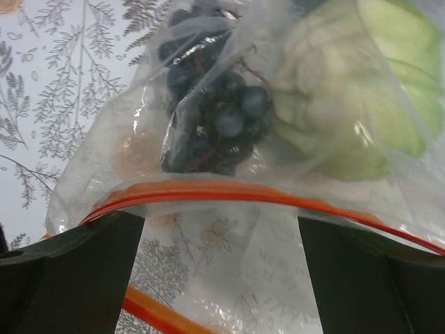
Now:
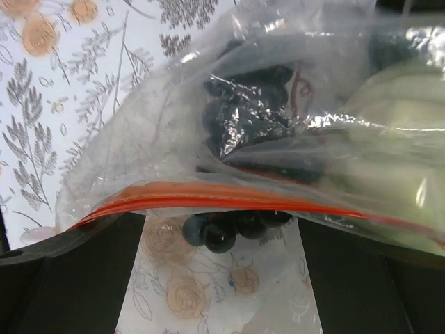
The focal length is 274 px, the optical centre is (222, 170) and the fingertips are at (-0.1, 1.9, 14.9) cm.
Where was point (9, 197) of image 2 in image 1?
out of view
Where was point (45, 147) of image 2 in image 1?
[18, 93]
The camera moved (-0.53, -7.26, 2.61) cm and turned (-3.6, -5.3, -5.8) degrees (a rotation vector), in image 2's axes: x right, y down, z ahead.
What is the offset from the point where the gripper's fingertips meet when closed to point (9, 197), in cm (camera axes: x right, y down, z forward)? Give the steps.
Same point in image 1: out of view, so can't triangulate
Estimated depth ≈ 19.5 cm
Right of the camera ≈ -15.4 cm
Down from the camera ≈ 2.0 cm
Offset = (right, down, depth) − fingertips = (-15.4, 2.0, 19.5) − (-0.1, 1.9, 14.9) = (-15.3, 0.1, 4.6) cm
If I closed now, would that point be between the fingertips? no
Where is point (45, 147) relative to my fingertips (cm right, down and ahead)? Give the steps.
Same point in image 1: (18, 93)
Lens distortion: small
Corrected for the turn = (18, 93) rotated by (3.6, 5.3, 5.8) degrees = (60, 61)
Shift in y = 61 − 147 = -86 px
Pixels from centre = 61 − 170 = -109 px
Depth = (focal length × move down − pixels from centre × move ahead) ÷ shift = (274 × (-7.26) − (-109) × 2.61) ÷ (-86) = (-1989.24 − (-284.49)) ÷ (-86) = -1704.75 ÷ (-86) = 19.8 cm
Right of the camera ≈ -12.9 cm
Down from the camera ≈ -1.6 cm
Offset = (right, down, depth) − fingertips = (-12.9, -1.6, 19.8) − (-0.1, 1.9, 14.9) = (-12.8, -3.5, 4.9) cm
If I closed now, would that point be between the fingertips? no
